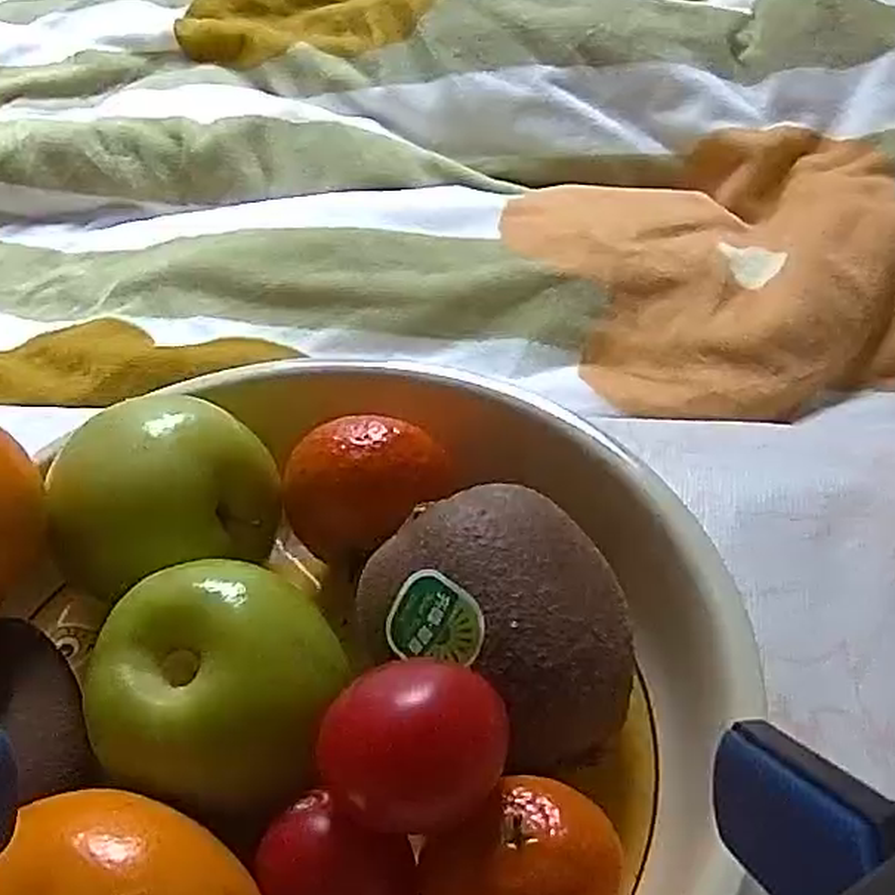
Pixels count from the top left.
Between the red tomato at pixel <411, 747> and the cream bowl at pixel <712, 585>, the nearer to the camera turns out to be the red tomato.
